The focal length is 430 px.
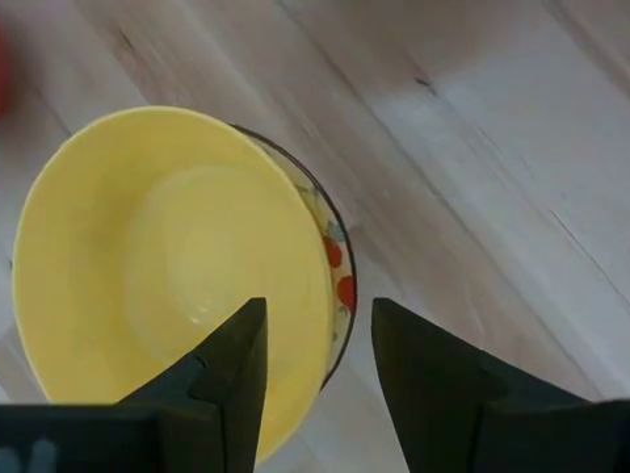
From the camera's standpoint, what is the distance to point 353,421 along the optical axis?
20.7 cm

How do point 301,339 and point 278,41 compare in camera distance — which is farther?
point 278,41

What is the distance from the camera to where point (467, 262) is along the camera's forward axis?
19.3cm

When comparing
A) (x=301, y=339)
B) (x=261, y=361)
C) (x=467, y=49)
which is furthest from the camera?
(x=467, y=49)

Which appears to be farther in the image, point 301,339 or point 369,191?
point 369,191

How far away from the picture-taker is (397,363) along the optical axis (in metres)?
0.089

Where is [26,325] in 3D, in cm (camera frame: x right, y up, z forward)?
(-10.6, -3.3, 14.6)

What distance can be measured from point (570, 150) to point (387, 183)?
74 millimetres

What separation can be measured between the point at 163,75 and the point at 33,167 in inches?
3.48

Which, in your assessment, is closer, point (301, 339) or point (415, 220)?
point (301, 339)

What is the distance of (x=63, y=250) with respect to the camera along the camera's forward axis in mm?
157

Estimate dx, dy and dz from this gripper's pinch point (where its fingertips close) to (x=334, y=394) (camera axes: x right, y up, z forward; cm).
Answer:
(0.8, -5.8, 9.7)

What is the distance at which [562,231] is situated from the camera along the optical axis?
7.36 inches

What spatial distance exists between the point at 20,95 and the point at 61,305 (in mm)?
128

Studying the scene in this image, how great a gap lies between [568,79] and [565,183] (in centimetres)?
4.2

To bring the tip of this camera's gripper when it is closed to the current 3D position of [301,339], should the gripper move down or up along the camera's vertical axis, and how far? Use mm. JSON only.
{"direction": "down", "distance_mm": 19}

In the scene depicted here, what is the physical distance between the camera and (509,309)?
0.193m

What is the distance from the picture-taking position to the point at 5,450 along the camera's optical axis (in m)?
0.034

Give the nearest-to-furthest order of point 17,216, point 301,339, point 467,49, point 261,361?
point 261,361
point 301,339
point 467,49
point 17,216

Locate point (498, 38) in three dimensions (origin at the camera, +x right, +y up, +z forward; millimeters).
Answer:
(75, 82, 182)

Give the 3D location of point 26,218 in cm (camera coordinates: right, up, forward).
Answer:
(-10.2, 0.6, 14.1)

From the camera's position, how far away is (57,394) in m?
0.146

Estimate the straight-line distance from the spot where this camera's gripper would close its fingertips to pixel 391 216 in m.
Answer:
0.096

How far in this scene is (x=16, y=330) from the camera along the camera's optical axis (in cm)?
22.6

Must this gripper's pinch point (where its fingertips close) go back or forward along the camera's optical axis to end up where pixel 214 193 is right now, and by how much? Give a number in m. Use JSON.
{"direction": "forward", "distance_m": 0.058}

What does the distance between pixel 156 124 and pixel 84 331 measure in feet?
0.298

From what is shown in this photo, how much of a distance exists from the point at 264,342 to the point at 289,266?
7.6 cm
